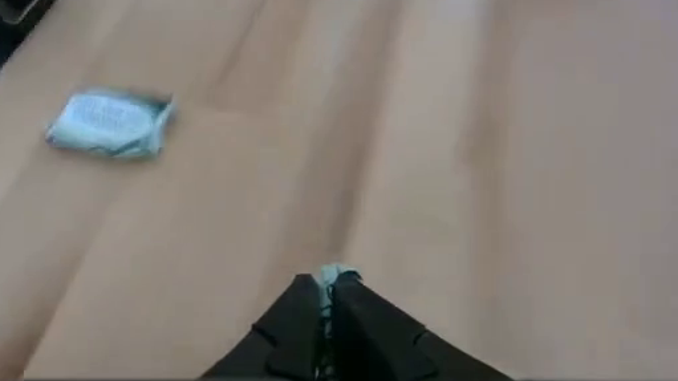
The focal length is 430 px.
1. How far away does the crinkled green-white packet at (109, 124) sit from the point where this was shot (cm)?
In this image, the depth of the crinkled green-white packet at (109, 124) is roughly 17.9cm.
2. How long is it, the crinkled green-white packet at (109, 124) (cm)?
The longest measurement of the crinkled green-white packet at (109, 124) is around 4.7cm.
